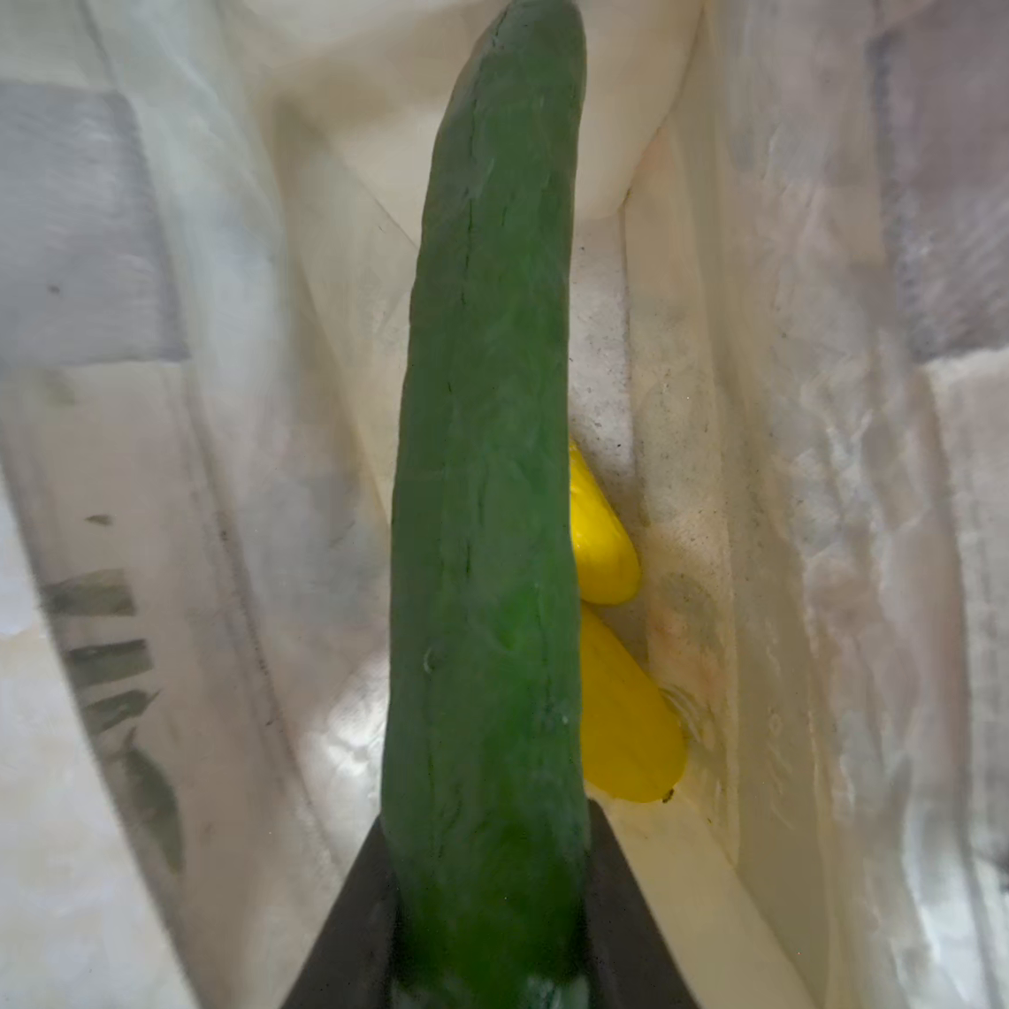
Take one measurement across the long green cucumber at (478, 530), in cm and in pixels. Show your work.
Actual size ≈ 2.2 cm
Endpoints: (393, 530), (568, 530)
Size in pixels = 568 - 393 = 175 px
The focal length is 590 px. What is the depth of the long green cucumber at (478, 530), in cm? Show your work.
Distance = focal length * actual size / size in pixels = 590 * 2.2 / 175 = 7.4 cm
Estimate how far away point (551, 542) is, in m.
0.074
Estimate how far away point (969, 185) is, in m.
0.071
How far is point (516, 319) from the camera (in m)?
0.077
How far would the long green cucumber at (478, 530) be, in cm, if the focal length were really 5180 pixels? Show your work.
Distance = focal length * actual size / size in pixels = 5180 * 2.2 / 175 = 65.1 cm
